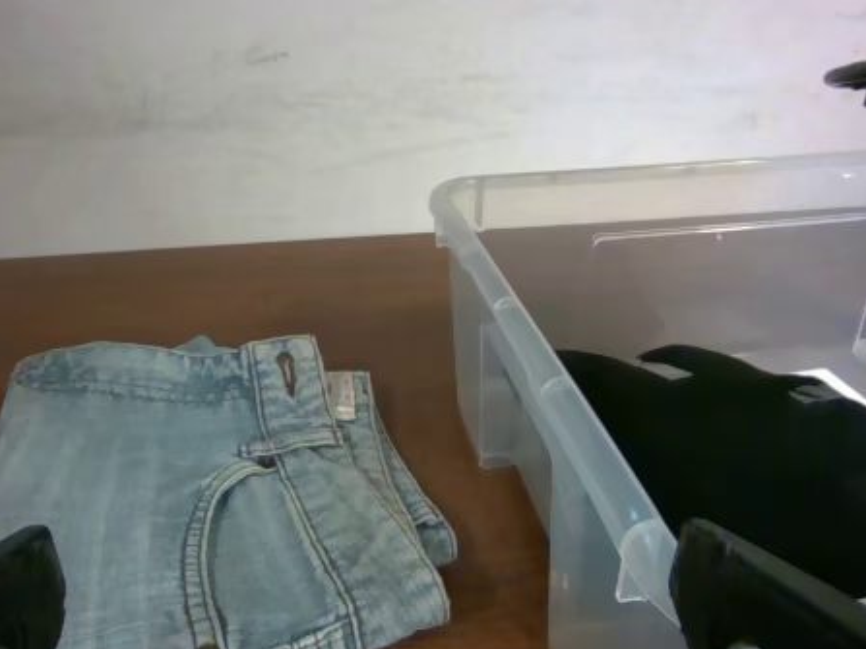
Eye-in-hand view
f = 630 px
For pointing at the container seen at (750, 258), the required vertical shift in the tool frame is down.
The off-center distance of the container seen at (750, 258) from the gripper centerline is 23.1 centimetres right.
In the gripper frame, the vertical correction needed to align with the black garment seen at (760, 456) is 8.0 centimetres down.
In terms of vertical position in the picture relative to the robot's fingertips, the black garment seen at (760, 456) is further up.
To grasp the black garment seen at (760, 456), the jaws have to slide right.
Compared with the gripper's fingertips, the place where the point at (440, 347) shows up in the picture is higher.
